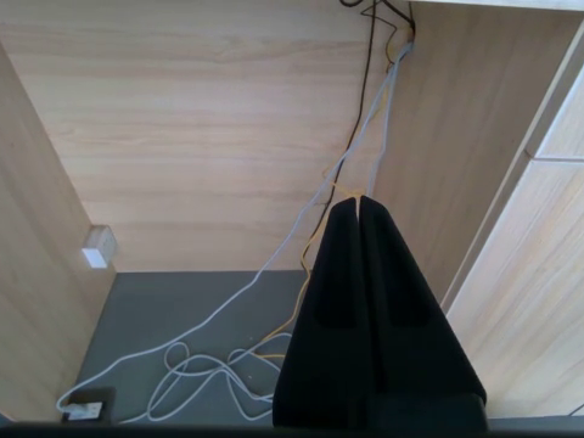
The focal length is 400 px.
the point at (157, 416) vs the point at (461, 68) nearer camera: point at (461, 68)
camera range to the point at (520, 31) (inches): 14.9
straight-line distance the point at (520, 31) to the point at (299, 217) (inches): 29.5
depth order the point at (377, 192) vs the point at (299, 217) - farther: point at (299, 217)
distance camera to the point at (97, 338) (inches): 43.5
